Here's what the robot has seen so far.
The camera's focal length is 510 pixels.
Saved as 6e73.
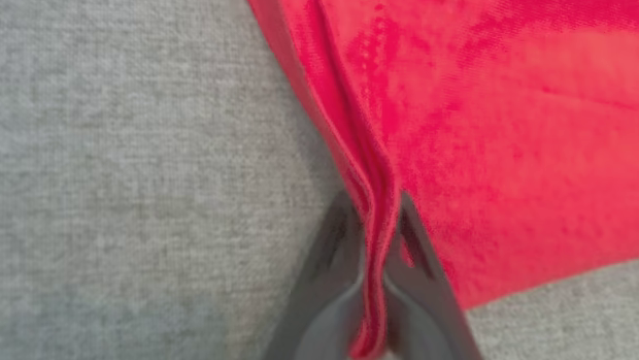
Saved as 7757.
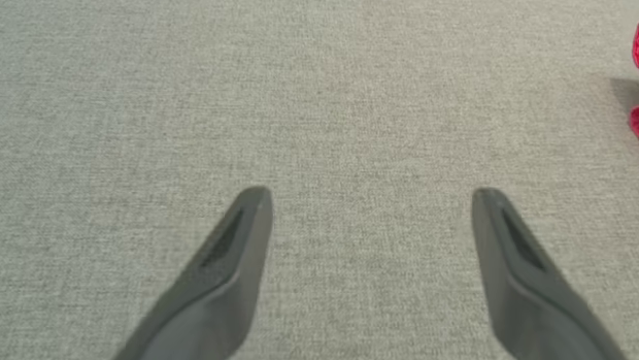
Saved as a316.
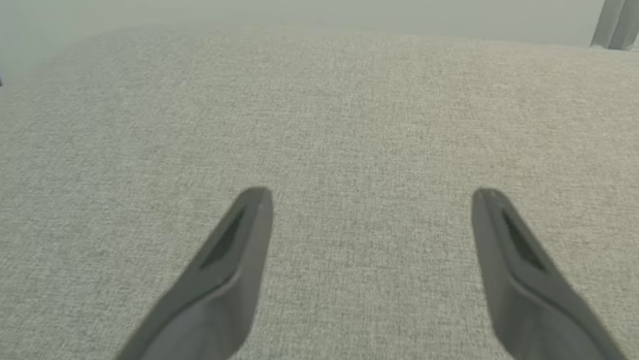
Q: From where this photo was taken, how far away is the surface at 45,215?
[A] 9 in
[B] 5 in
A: A
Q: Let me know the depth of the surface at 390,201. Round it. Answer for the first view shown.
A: 4 in
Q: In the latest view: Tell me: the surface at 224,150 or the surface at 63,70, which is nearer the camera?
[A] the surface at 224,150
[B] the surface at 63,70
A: A
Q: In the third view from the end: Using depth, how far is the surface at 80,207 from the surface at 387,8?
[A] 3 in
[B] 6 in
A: A
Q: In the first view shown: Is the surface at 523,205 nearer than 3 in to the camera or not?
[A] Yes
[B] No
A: B
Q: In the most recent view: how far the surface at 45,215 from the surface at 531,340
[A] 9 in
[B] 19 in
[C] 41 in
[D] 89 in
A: A
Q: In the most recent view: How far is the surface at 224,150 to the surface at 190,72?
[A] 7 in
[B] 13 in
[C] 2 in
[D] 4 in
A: D
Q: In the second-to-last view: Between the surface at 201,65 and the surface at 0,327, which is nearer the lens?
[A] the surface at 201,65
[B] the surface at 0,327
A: B
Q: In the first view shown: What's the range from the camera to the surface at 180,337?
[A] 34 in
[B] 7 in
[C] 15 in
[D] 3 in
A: D
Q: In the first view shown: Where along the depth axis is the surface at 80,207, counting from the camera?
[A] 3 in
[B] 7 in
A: A
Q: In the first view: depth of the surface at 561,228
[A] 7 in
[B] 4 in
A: B
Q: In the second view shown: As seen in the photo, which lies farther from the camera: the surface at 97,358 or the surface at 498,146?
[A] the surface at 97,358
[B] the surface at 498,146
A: B
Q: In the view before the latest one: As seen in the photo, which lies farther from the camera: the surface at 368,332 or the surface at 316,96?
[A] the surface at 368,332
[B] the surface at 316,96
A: B
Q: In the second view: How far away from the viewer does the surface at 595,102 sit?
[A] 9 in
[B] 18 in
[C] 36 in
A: A
